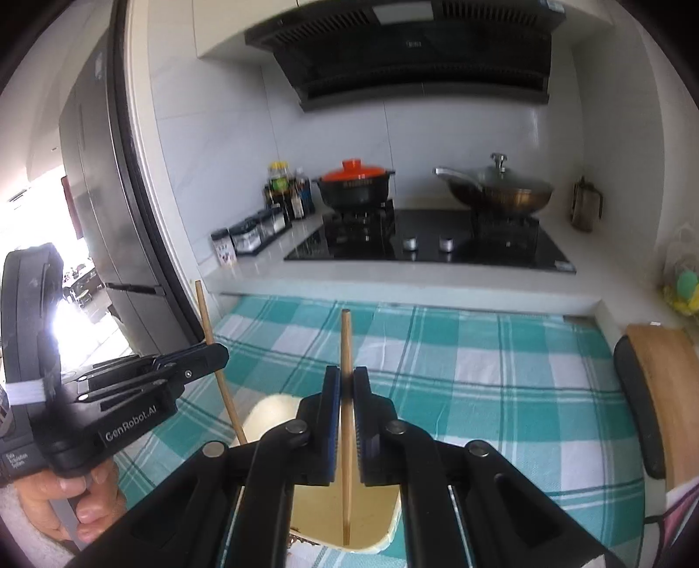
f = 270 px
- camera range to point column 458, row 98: 27 inches
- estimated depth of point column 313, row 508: 10 inches
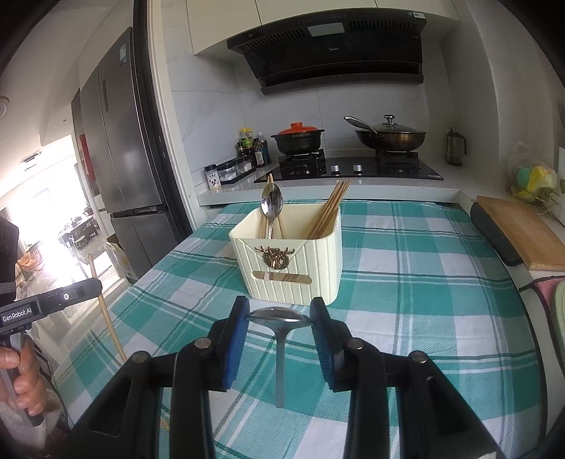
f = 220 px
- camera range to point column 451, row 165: 30 inches
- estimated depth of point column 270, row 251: 12 inches
